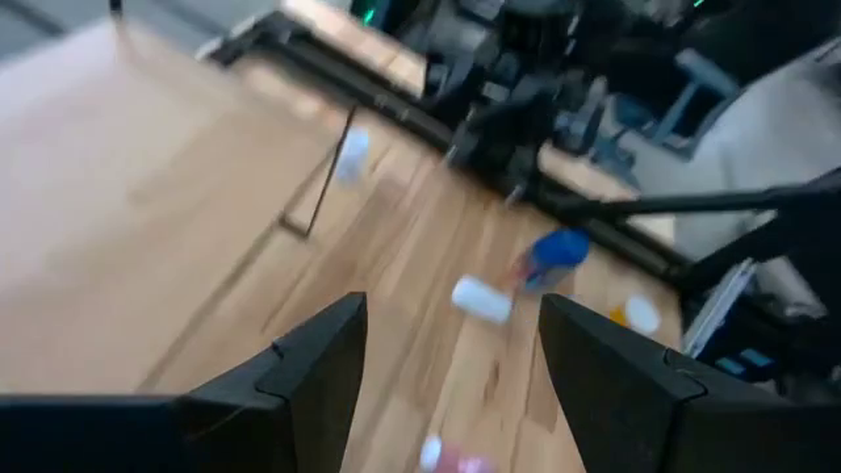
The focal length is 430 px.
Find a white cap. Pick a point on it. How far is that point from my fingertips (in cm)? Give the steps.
Where the fingertips would meet: at (462, 314), depth ~ 11.0 cm
White cap: at (640, 310), depth ~ 50.0 cm
Ahead = object depth - fingertip depth = 50.0 - 11.0 = 39.0 cm
Right of the fingertips ~ 24.7 cm
Down from the fingertips ~ 6.4 cm
Straight-line distance = sqrt(ahead**2 + right**2 + down**2) = sqrt(39.0**2 + 24.7**2 + 6.4**2) = 46.6 cm
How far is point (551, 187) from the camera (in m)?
0.643
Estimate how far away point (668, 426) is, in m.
0.060
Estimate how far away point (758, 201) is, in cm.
50.7
